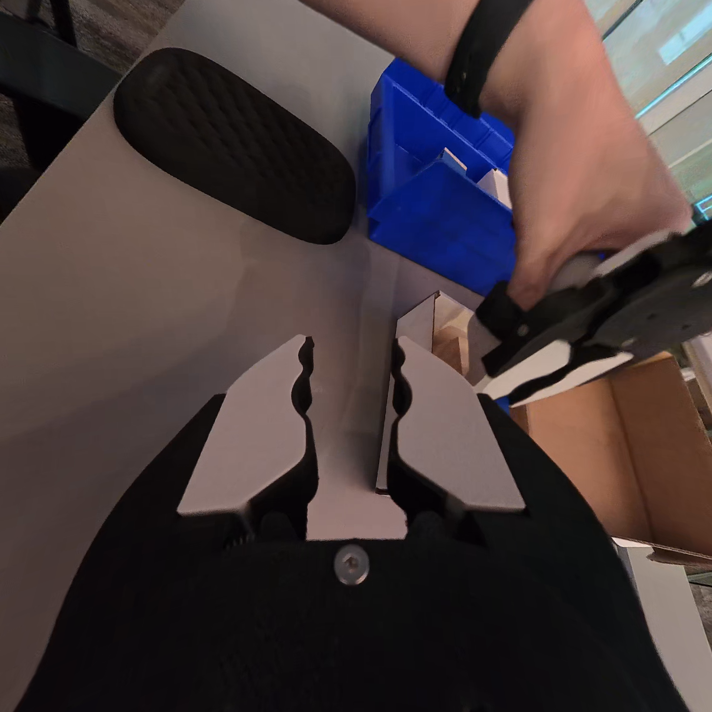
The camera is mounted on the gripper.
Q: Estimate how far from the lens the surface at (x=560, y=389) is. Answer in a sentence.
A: The range from the camera to the surface at (x=560, y=389) is 0.202m.
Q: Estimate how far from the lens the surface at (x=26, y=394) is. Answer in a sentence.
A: The range from the camera to the surface at (x=26, y=394) is 0.138m.
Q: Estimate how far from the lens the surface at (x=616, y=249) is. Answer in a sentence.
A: The range from the camera to the surface at (x=616, y=249) is 0.153m.
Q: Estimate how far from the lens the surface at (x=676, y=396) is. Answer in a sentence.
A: The range from the camera to the surface at (x=676, y=396) is 0.247m.
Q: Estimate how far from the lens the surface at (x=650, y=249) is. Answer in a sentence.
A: The range from the camera to the surface at (x=650, y=249) is 0.115m.
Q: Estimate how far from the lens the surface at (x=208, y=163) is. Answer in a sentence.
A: The range from the camera to the surface at (x=208, y=163) is 0.213m.
